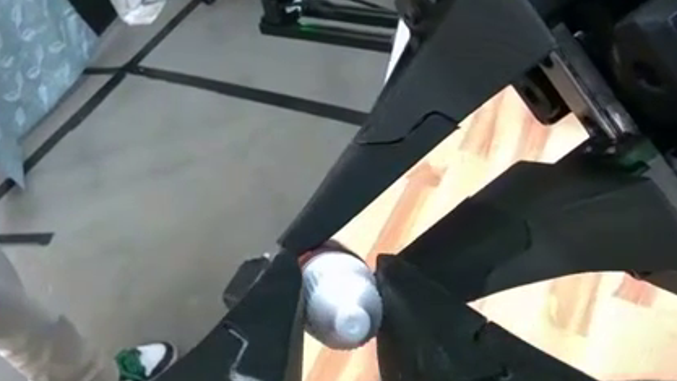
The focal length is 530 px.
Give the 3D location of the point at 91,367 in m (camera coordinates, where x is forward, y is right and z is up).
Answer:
(1.229, -0.600, -0.430)

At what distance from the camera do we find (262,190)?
1.762m

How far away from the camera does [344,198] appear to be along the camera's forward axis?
0.114m

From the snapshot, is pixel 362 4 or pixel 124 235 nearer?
pixel 362 4

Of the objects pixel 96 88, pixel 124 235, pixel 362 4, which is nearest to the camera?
pixel 362 4

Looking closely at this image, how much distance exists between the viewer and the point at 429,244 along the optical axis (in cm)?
13.0

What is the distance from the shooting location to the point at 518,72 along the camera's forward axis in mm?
101

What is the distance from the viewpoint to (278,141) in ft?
6.248

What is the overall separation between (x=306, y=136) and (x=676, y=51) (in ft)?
5.963

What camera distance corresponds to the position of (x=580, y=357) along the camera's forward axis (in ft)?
1.500

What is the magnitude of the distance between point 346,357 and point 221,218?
4.217 feet

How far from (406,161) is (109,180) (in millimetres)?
1998

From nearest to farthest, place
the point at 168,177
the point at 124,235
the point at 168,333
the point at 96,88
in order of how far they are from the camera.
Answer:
the point at 168,333 → the point at 124,235 → the point at 168,177 → the point at 96,88

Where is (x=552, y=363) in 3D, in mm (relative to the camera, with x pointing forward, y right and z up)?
(67, 26, -22)

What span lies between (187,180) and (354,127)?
0.626 m

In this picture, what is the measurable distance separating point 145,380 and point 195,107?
1143 mm

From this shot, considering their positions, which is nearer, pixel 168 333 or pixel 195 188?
pixel 168 333

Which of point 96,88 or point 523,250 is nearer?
point 523,250

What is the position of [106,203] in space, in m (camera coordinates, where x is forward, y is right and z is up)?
(1.836, -0.837, -0.047)

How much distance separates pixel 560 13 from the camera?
11.2 centimetres

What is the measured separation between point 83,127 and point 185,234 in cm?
84.8

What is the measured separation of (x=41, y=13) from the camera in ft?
6.867

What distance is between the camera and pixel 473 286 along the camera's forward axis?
11.6cm
